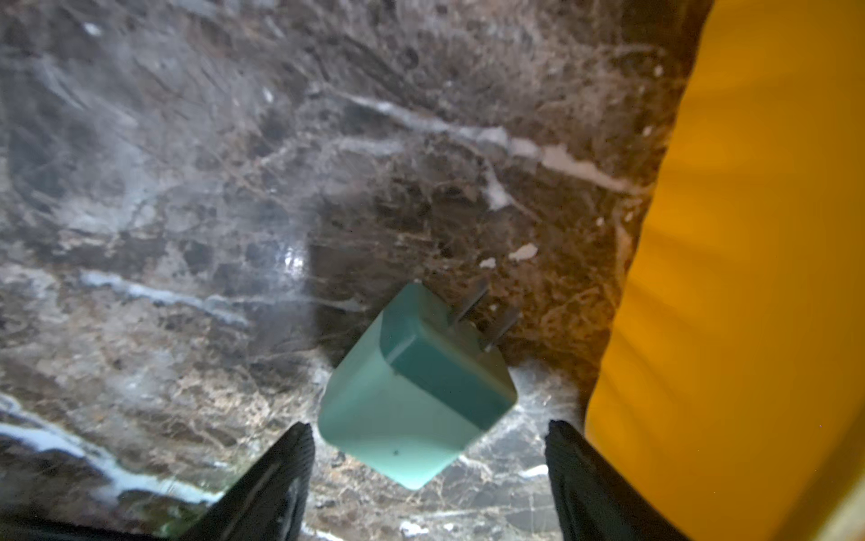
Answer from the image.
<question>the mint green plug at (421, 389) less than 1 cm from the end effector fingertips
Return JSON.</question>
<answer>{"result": false}</answer>
